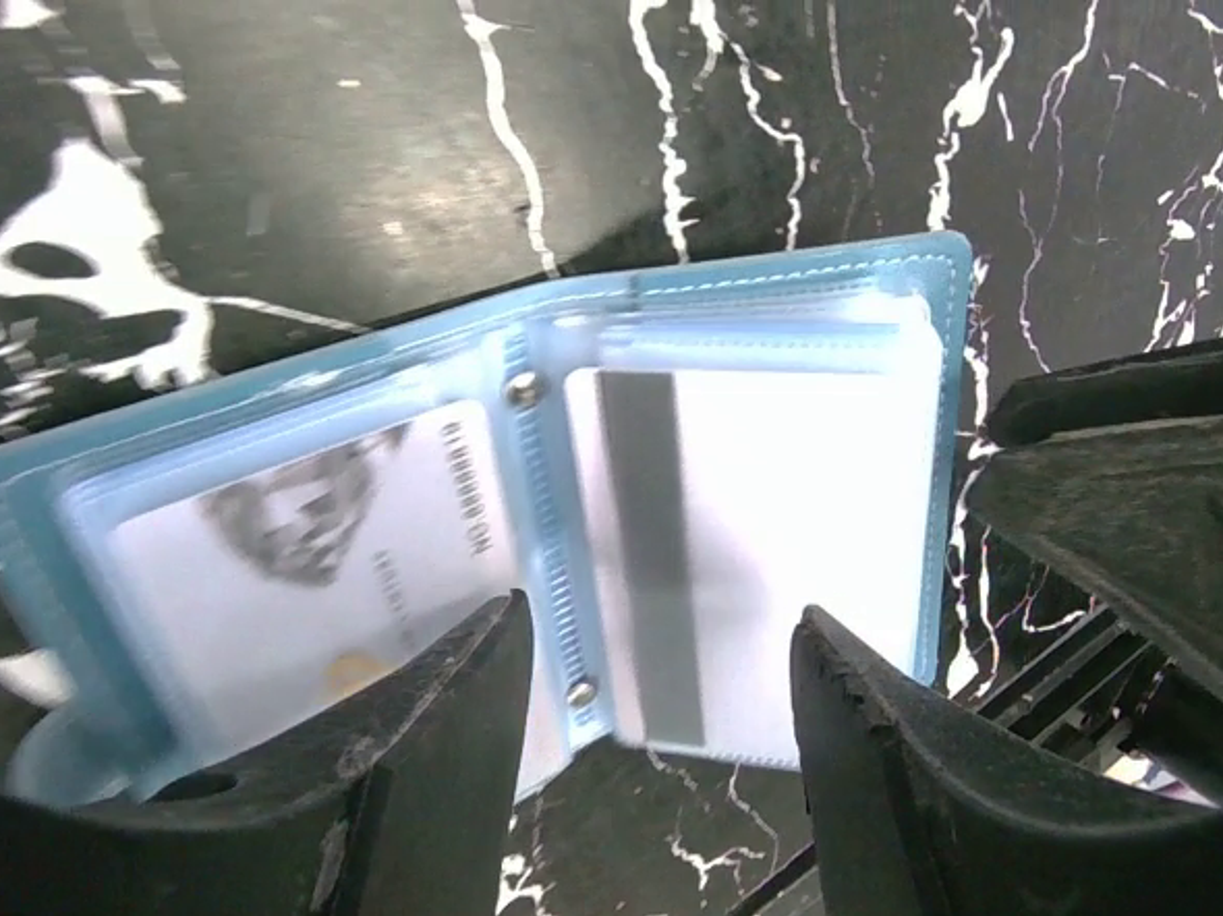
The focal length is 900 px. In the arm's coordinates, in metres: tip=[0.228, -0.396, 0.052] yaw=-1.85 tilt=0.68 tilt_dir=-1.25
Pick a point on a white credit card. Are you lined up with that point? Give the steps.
White credit card: at (314, 568)
Going straight down, the gripper lands at: (590, 554)
Error right in the picture ≈ -0.047 m
Error up in the picture ≈ 0.015 m
Picture right, in the arm's axes = (cos(yaw), sin(yaw)) = (cos(-1.85), sin(-1.85)) = (-0.276, -0.961)
Picture up, in the arm's axes = (-sin(yaw), cos(yaw)) = (0.961, -0.276)
Move = error right × picture right + error up × picture up = -0.047 × (-0.276, -0.961) + 0.015 × (0.961, -0.276) = (0.027, 0.041) m
Target = tip + move = (0.228, -0.396) + (0.027, 0.041) = (0.255, -0.355) m
Distance to move = √(0.027² + 0.041²) = 0.049 m
Lined up (within 0.02 m)? 0.049 ≥ 0.02, so no
